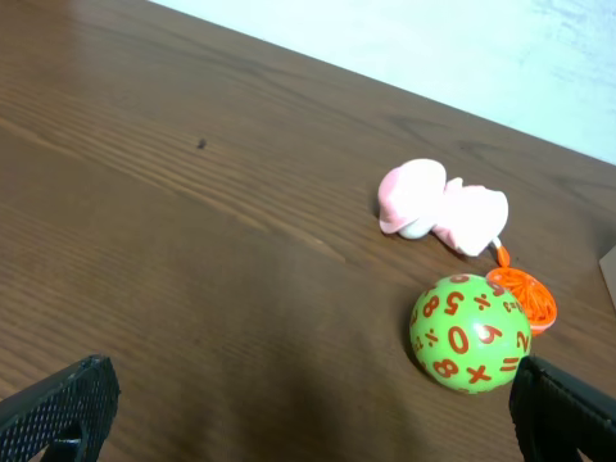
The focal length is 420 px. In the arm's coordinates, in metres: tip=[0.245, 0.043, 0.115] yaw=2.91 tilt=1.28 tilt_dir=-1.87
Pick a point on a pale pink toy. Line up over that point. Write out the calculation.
Pale pink toy: pixel (456, 211)
Where the gripper would land: below the image
Offset right in the image ≈ 0.143 m
Offset up in the image ≈ 0.203 m
Image right, in the arm's axes = (cos(yaw), sin(yaw)) = (cos(2.91), sin(2.91)) = (-0.973, 0.230)
Image up, in the arm's axes = (-sin(yaw), cos(yaw)) = (-0.230, -0.973)
Move = offset right * image right + offset up * image up = 0.143 * (-0.973, 0.230) + 0.203 * (-0.230, -0.973) = (-0.186, -0.165) m
New position = tip + move = (0.245, 0.043) + (-0.186, -0.165) = (0.059, -0.122) m
Distance to move = sqrt((-0.186)^2 + (-0.165)^2) = 0.249 m
Already lined up (within 0.02 m)? 0.249 >= 0.02, so no
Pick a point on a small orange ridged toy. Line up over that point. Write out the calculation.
Small orange ridged toy: pixel (537, 303)
Where the gripper would land: below the image
Offset right in the image ≈ 0.186 m
Offset up in the image ≈ 0.127 m
Image right, in the arm's axes = (cos(yaw), sin(yaw)) = (cos(2.91), sin(2.91)) = (-0.973, 0.230)
Image up, in the arm's axes = (-sin(yaw), cos(yaw)) = (-0.230, -0.973)
Move = offset right * image right + offset up * image up = 0.186 * (-0.973, 0.230) + 0.127 * (-0.230, -0.973) = (-0.210, -0.081) m
New position = tip + move = (0.245, 0.043) + (-0.210, -0.081) = (0.035, -0.038) m
Distance to move = sqrt((-0.210)^2 + (-0.081)^2) = 0.225 m
Already lined up (within 0.02 m)? 0.225 >= 0.02, so no
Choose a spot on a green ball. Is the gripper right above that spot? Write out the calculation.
Green ball: pixel (471, 338)
Where the gripper would land: below the image
Offset right in the image ≈ 0.105 m
Offset up in the image ≈ 0.071 m
Image right, in the arm's axes = (cos(yaw), sin(yaw)) = (cos(2.91), sin(2.91)) = (-0.973, 0.230)
Image up, in the arm's axes = (-sin(yaw), cos(yaw)) = (-0.230, -0.973)
Move = offset right * image right + offset up * image up = 0.105 * (-0.973, 0.230) + 0.071 * (-0.230, -0.973) = (-0.118, -0.045) m
New position = tip + move = (0.245, 0.043) + (-0.118, -0.045) = (0.127, -0.002) m
Distance to move = sqrt((-0.118)^2 + (-0.045)^2) = 0.126 m
Lined up (within 0.02 m)? 0.126 >= 0.02, so no
